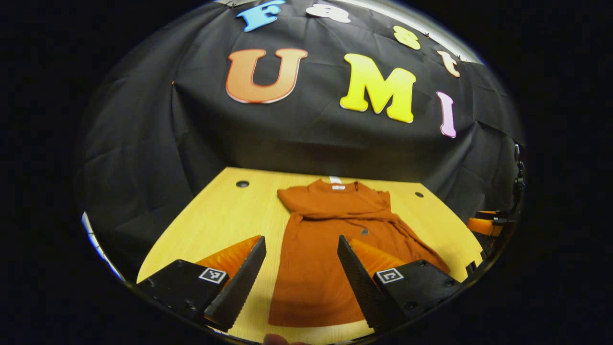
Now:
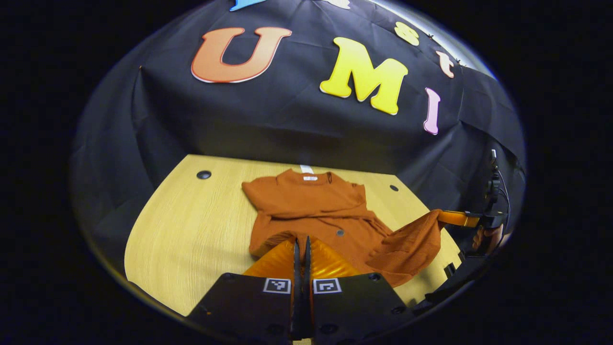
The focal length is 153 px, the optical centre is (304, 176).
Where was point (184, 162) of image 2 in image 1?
[223, 174]
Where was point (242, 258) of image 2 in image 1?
[274, 252]
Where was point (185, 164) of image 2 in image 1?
[224, 175]
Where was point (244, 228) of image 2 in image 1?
[278, 228]
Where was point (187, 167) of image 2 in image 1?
[227, 178]
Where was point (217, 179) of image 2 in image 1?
[254, 188]
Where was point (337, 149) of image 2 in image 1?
[363, 159]
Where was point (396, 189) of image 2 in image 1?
[422, 196]
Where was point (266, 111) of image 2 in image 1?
[295, 128]
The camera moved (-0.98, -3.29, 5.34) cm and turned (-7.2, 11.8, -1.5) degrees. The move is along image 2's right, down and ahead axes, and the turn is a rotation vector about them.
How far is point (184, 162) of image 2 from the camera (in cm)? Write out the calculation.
Match in image 1: (223, 174)
Lens distortion: too large to triangulate
Estimated depth ≈ 45.4 cm
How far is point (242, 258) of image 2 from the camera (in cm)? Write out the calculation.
Match in image 1: (274, 252)
Lens distortion: too large to triangulate
Estimated depth ≈ 24.2 cm
